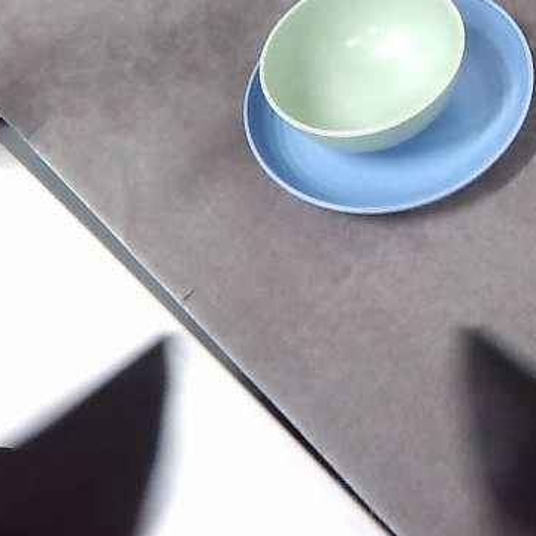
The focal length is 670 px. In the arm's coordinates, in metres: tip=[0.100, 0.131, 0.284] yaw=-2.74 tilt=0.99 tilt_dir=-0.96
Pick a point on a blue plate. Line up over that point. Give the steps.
Blue plate: pixel (411, 175)
Where the gripper would land: (469, 534)
Gap right in the picture ≈ -0.011 m
Gap up in the picture ≈ 0.207 m
Picture right, in the arm's axes = (cos(yaw), sin(yaw)) = (cos(-2.74), sin(-2.74)) = (-0.920, -0.391)
Picture up, in the arm's axes = (-sin(yaw), cos(yaw)) = (0.391, -0.920)
Move = gap right × picture right + gap up × picture up = -0.011 × (-0.920, -0.391) + 0.207 × (0.391, -0.920) = (0.091, -0.186) m
New position = tip + move = (0.100, 0.131) + (0.091, -0.186) = (0.191, -0.055) m
Length of the move = √(0.091² + (-0.186)²) = 0.207 m
Lined up before the move (within 0.02 m)? 0.207 ≥ 0.02, so no
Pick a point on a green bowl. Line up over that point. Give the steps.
Green bowl: pixel (360, 60)
Where the gripper would land: (469, 534)
Gap right in the picture ≈ -0.038 m
Gap up in the picture ≈ 0.303 m
Picture right, in the arm's axes = (cos(yaw), sin(yaw)) = (cos(-2.74), sin(-2.74)) = (-0.920, -0.391)
Picture up, in the arm's axes = (-sin(yaw), cos(yaw)) = (0.391, -0.920)
Move = gap right × picture right + gap up × picture up = -0.038 × (-0.920, -0.391) + 0.303 × (0.391, -0.920) = (0.153, -0.264) m
New position = tip + move = (0.100, 0.131) + (0.153, -0.264) = (0.253, -0.133) m
Length of the move = √(0.153² + (-0.264)²) = 0.305 m
Lined up before the move (within 0.02 m)? 0.305 ≥ 0.02, so no
